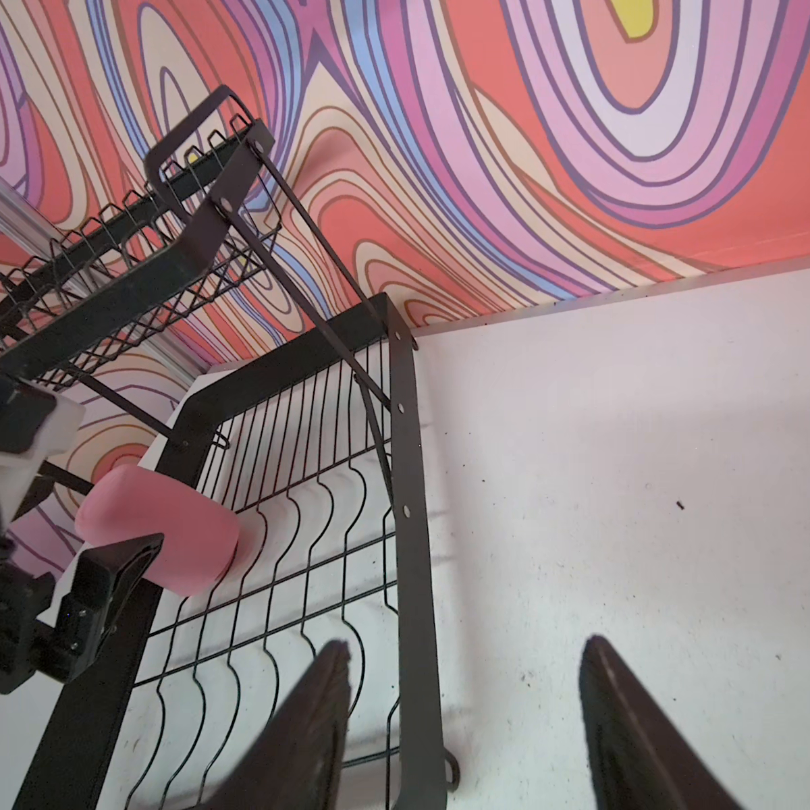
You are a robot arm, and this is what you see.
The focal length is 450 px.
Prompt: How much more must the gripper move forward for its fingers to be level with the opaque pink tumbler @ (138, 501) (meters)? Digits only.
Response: 0.226

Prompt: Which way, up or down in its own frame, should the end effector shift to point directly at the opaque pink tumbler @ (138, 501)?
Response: down

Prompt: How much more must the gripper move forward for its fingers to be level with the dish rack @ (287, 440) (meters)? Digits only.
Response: 0.356

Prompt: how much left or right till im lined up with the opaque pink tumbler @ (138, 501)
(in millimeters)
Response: left 245

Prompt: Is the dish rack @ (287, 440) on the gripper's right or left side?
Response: left

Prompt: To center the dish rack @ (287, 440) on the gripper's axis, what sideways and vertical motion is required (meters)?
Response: left 0.175 and down 0.163

